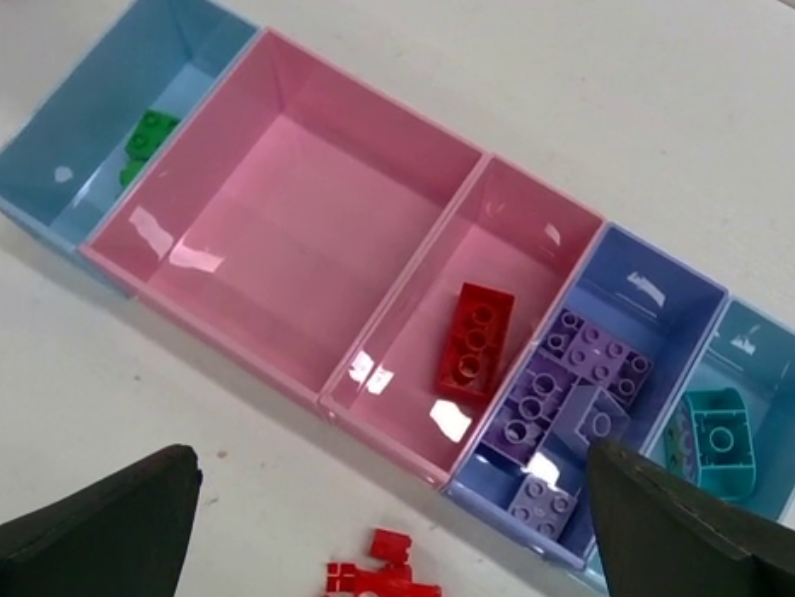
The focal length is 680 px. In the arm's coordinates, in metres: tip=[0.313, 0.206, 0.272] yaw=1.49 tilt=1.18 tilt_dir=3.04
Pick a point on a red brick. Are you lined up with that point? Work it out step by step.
Red brick: pixel (475, 340)
Spot straight below the gripper: (386, 532)
Error right in the picture ≈ 0.051 m
Error up in the picture ≈ 0.109 m
Picture right, in the arm's axes = (cos(yaw), sin(yaw)) = (cos(1.49), sin(1.49)) = (0.081, 0.997)
Picture up, in the arm's axes = (-sin(yaw), cos(yaw)) = (-0.997, 0.081)
Move = error right × picture right + error up × picture up = 0.051 × (0.081, 0.997) + 0.109 × (-0.997, 0.081) = (-0.105, 0.060) m
Goal = tip + move = (0.313, 0.206) + (-0.105, 0.060) = (0.208, 0.266) m
Length of the move = √((-0.105)² + 0.060²) = 0.121 m
Lined up (within 0.02 m)? 0.121 ≥ 0.02, so no
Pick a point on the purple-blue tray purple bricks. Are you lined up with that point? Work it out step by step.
Purple-blue tray purple bricks: pixel (574, 399)
Spot straight below the gripper: (386, 532)
Error right in the picture ≈ 0.104 m
Error up in the picture ≈ 0.070 m
Picture right, in the arm's axes = (cos(yaw), sin(yaw)) = (cos(1.49), sin(1.49)) = (0.081, 0.997)
Picture up, in the arm's axes = (-sin(yaw), cos(yaw)) = (-0.997, 0.081)
Move = error right × picture right + error up × picture up = 0.104 × (0.081, 0.997) + 0.070 × (-0.997, 0.081) = (-0.061, 0.109) m
Goal = tip + move = (0.313, 0.206) + (-0.061, 0.109) = (0.252, 0.315) m
Length of the move = √((-0.061)² + 0.109²) = 0.125 m
Lined up (within 0.02 m)? 0.125 ≥ 0.02, so no
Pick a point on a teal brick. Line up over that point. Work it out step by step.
Teal brick: pixel (713, 442)
Spot straight below the gripper: (386, 532)
Error right in the picture ≈ 0.181 m
Error up in the picture ≈ 0.046 m
Picture right, in the arm's axes = (cos(yaw), sin(yaw)) = (cos(1.49), sin(1.49)) = (0.081, 0.997)
Picture up, in the arm's axes = (-sin(yaw), cos(yaw)) = (-0.997, 0.081)
Move = error right × picture right + error up × picture up = 0.181 × (0.081, 0.997) + 0.046 × (-0.997, 0.081) = (-0.031, 0.184) m
Goal = tip + move = (0.313, 0.206) + (-0.031, 0.184) = (0.282, 0.390) m
Length of the move = √((-0.031)² + 0.184²) = 0.187 m
Lined up before moving (within 0.02 m)? 0.187 ≥ 0.02, so no
